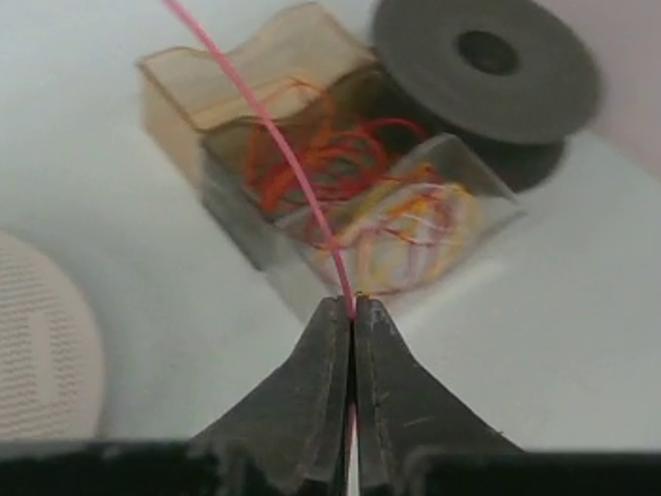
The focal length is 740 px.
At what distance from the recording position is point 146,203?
0.523 meters

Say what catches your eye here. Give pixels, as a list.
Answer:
- cable (241,84)

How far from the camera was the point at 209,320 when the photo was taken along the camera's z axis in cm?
48.2

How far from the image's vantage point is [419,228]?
0.515 m

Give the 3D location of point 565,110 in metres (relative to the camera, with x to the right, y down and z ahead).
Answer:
(0.184, -0.107, 0.570)

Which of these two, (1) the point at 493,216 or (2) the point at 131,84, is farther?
(2) the point at 131,84

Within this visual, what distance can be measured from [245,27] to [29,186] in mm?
244

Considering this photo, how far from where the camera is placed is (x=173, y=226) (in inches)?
20.37

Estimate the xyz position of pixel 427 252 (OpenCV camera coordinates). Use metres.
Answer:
(0.068, 0.003, 0.520)

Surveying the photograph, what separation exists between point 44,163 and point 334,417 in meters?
0.488

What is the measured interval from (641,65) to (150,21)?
41.9 centimetres

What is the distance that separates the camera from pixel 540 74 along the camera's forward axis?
1.942ft

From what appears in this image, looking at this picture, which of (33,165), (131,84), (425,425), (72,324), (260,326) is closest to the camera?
(425,425)

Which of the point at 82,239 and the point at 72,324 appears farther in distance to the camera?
the point at 82,239

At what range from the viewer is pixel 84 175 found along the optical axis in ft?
1.727

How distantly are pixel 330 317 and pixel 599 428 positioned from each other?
1.383 ft

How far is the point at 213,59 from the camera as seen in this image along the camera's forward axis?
0.560 m

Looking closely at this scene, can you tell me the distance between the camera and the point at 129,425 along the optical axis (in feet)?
1.422
